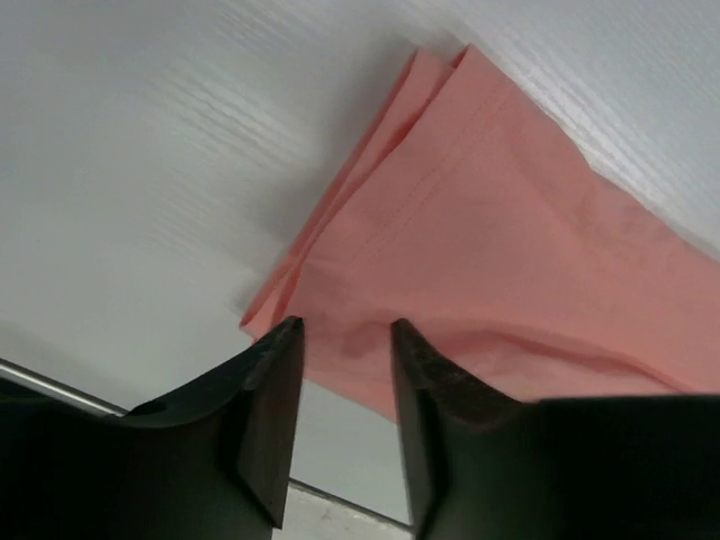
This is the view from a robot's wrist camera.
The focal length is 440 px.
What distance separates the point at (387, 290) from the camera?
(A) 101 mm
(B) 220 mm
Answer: (B) 220 mm
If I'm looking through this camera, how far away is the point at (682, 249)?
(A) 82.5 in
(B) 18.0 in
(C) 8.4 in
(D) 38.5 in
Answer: (C) 8.4 in
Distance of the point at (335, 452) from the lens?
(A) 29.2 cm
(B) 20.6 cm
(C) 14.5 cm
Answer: (A) 29.2 cm
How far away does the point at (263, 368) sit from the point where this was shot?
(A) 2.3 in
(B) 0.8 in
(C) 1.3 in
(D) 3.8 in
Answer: (D) 3.8 in
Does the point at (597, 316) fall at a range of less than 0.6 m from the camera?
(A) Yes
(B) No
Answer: (A) Yes
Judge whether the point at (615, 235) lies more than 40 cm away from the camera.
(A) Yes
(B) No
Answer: (B) No
